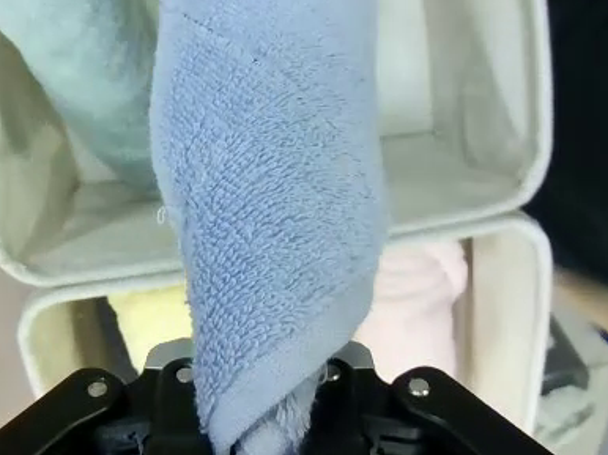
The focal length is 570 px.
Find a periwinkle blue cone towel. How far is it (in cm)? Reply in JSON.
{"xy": [263, 110], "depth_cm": 11.1}
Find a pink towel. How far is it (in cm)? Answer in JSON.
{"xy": [407, 331], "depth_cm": 35.0}
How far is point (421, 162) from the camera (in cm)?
34.2
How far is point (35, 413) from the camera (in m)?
0.092
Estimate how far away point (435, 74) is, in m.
0.368
